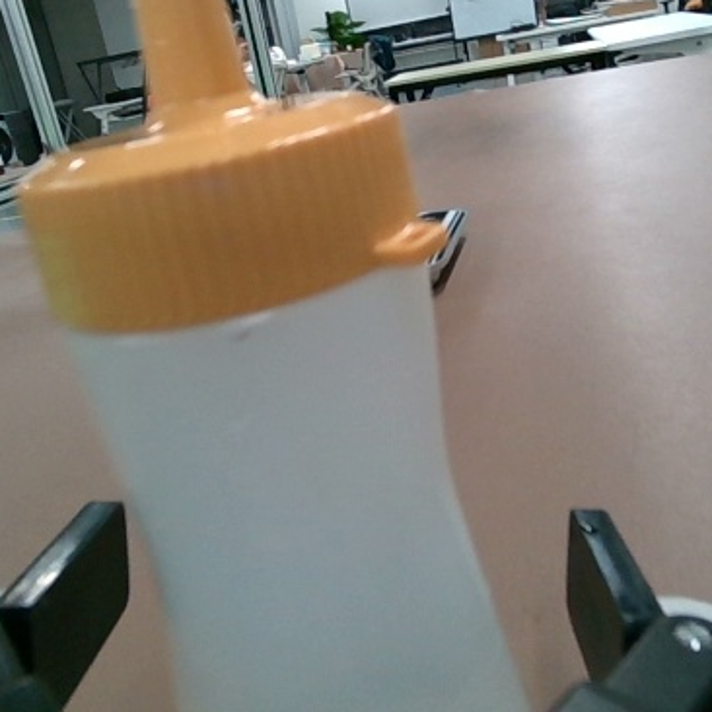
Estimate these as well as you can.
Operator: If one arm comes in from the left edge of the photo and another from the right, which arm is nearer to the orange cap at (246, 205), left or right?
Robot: Left
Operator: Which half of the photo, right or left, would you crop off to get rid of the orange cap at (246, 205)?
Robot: Left
